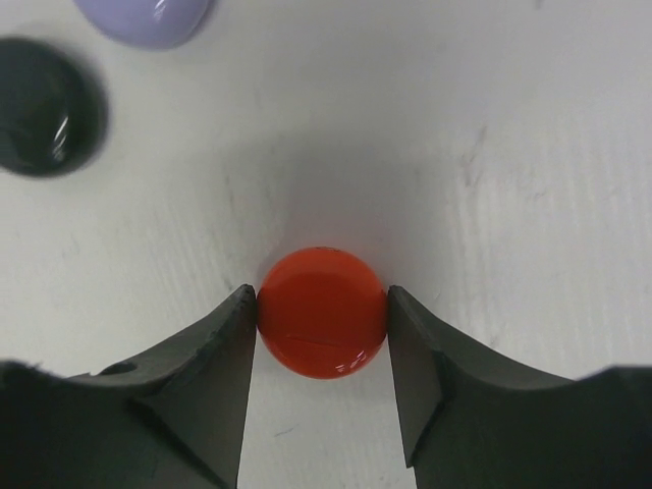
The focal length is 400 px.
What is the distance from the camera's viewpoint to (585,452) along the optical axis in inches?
1.62

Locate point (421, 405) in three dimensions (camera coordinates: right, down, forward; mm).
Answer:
(22, 37, 93)

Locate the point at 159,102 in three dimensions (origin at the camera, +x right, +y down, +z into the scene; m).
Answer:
(-0.063, -0.054, 0.147)

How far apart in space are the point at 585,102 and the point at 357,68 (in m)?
0.076

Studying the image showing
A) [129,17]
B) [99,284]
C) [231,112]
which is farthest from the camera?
[99,284]

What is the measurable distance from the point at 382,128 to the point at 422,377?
86mm

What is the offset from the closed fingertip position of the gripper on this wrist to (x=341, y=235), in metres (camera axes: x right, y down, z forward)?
(0.007, -0.022, 0.000)

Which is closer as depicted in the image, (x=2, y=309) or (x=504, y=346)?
(x=504, y=346)

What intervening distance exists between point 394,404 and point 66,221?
0.513 feet

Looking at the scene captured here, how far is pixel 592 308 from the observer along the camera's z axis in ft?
0.471

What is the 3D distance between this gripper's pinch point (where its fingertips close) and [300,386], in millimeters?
46

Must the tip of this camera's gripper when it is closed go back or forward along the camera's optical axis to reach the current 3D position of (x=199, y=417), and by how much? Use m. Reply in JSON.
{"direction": "back", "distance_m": 0.076}

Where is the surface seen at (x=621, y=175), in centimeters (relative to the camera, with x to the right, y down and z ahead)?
(9.9, -2.4, 13.2)

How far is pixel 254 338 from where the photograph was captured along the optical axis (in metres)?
0.132

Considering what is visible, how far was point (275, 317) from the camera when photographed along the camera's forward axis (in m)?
0.138

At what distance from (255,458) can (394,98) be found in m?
0.164

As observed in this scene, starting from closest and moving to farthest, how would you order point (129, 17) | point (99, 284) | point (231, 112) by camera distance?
point (129, 17) < point (231, 112) < point (99, 284)

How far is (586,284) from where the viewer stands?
14.2 cm

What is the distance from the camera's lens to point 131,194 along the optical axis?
0.516 feet

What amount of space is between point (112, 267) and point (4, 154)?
5.5 centimetres

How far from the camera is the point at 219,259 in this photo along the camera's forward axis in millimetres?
159

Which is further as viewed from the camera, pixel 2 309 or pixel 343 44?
pixel 2 309

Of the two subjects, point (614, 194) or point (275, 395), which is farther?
point (275, 395)

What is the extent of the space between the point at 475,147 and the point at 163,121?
114 mm

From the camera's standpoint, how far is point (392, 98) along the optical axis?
136 mm

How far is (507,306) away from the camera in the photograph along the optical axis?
14.8 cm

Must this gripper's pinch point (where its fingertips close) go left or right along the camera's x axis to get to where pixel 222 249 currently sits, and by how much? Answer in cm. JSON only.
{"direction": "left", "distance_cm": 4.0}
